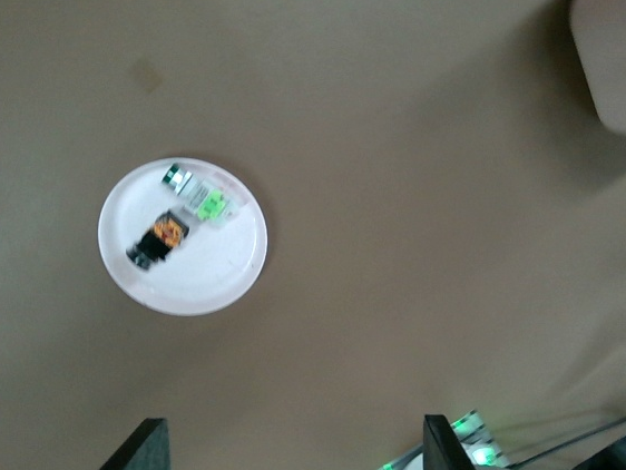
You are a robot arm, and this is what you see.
(1) Let's figure out how wide the pink plate at x=206, y=283 is. Use mm. A rough figure will do.
Solution: ~189 millimetres.
(2) What's the depth of the orange switch at x=158, y=237 in this frame? Use mm. A rough figure will do.
Solution: ~488 millimetres.
(3) In this picture, how far from the camera is the white box at x=624, y=67? Use mm. A rough figure will do.
Solution: ~449 millimetres.
